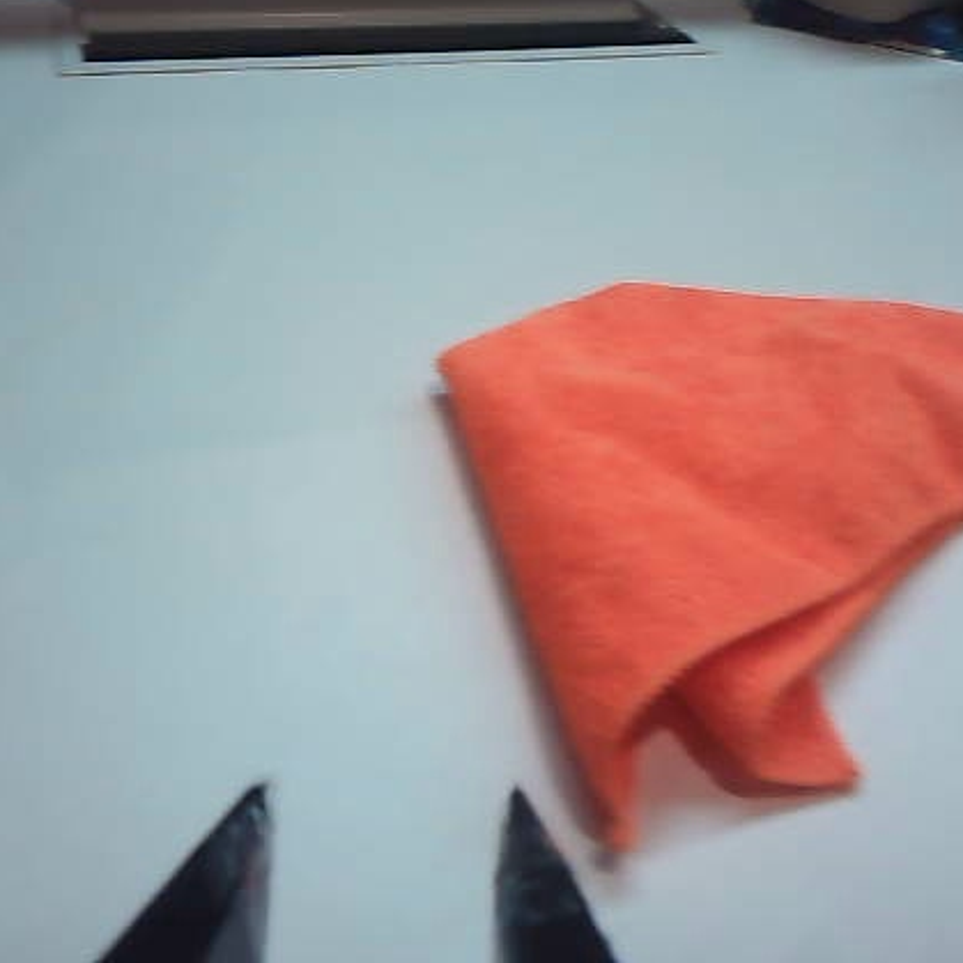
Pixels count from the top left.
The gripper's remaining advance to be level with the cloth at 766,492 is 178 mm.
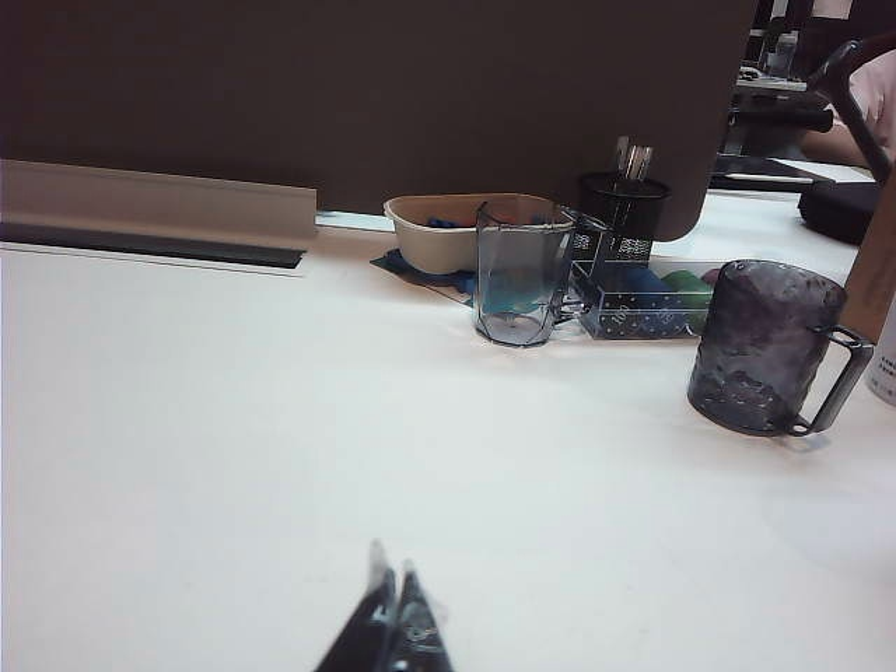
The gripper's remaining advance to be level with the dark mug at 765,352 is 278 mm.
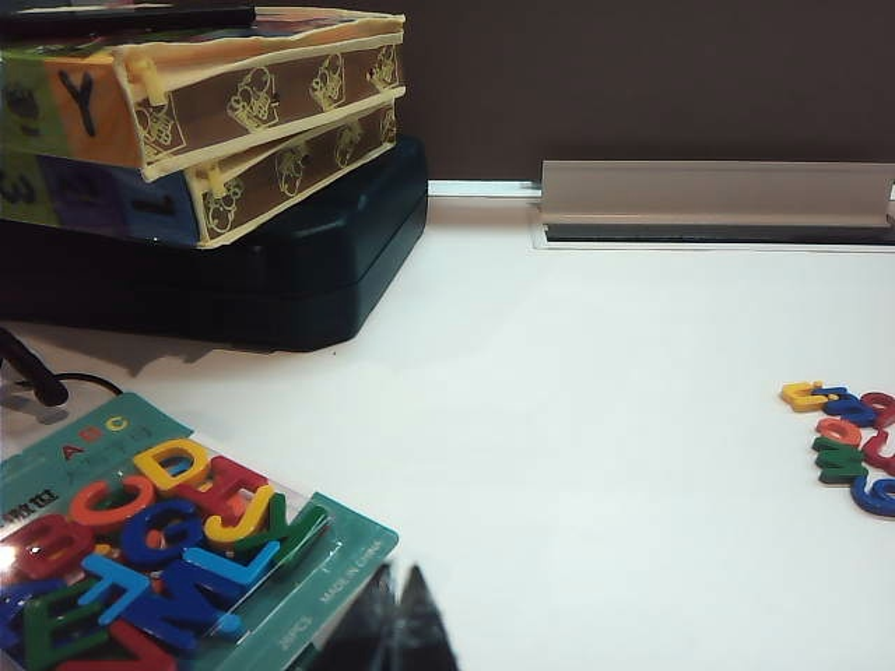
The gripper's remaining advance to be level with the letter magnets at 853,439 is 217 mm.
